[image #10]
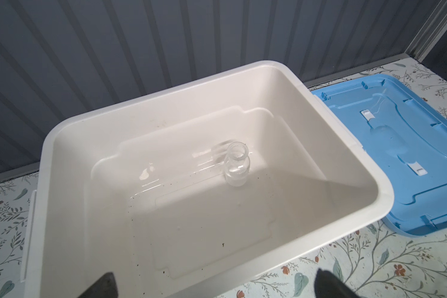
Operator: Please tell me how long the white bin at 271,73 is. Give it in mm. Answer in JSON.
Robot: {"value_mm": 333}
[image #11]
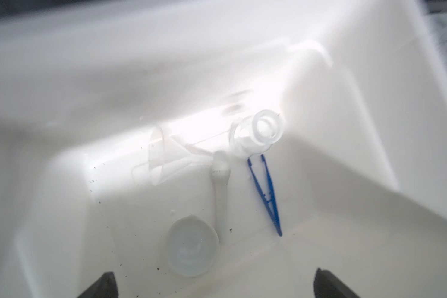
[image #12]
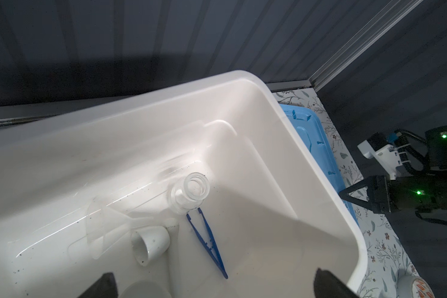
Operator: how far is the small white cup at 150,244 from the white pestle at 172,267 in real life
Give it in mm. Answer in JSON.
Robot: {"value_mm": 61}
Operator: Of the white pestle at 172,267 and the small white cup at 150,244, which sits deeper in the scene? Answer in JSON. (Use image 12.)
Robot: {"value": "white pestle"}
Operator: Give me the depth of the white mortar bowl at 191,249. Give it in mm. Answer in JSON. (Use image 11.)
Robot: {"value_mm": 259}
